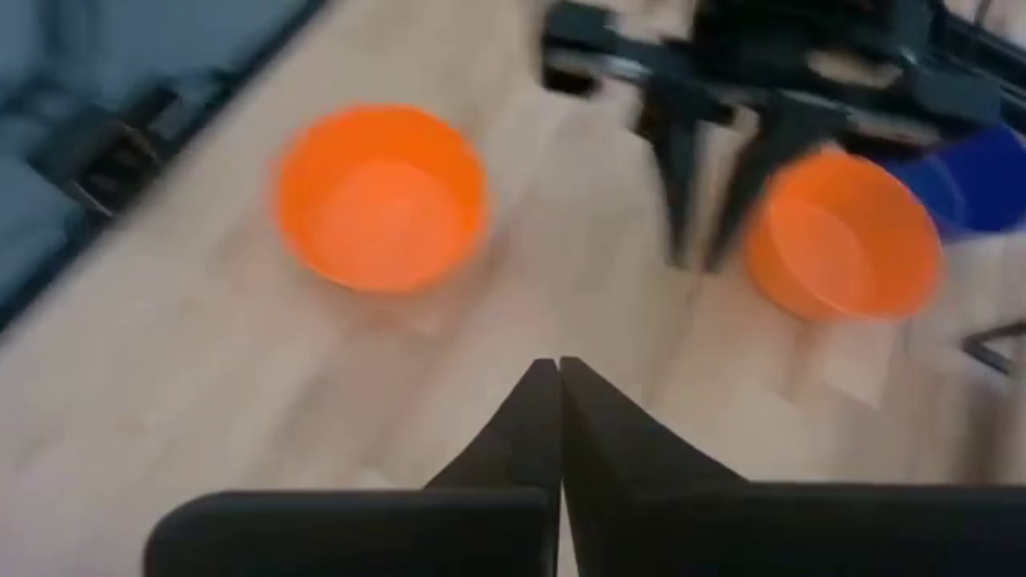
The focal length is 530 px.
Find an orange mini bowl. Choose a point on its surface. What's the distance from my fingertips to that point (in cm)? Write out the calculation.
Where the fingertips would meet: at (559, 383), depth ≈ 10.9 cm
Orange mini bowl: at (379, 201), depth ≈ 32.9 cm
Forward = object depth − fingertip depth = 32.9 − 10.9 = 22.0 cm
Right of the fingertips ≈ -9.2 cm
Down from the fingertips ≈ -7.7 cm
Straight-line distance = √(forward² + right² + down²) = √(22.0² + (-9.2)² + (-7.7)²) = 25.1 cm
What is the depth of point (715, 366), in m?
0.326
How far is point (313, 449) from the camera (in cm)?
27.5
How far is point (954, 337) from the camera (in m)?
0.358
